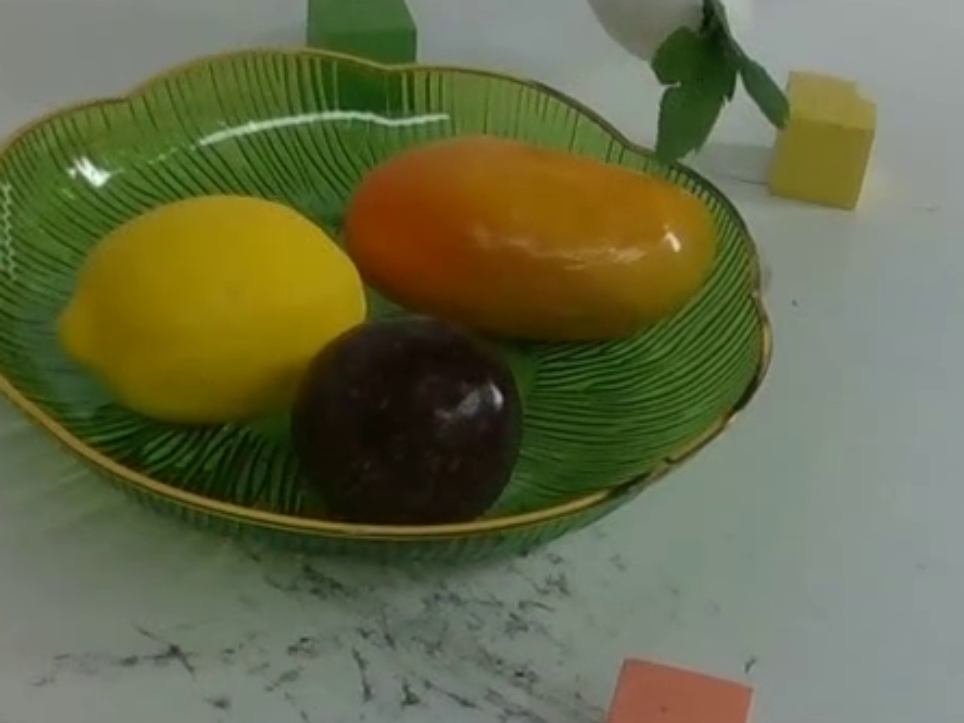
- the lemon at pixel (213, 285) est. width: 6.4 centimeters
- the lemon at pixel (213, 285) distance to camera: 53.8 centimeters
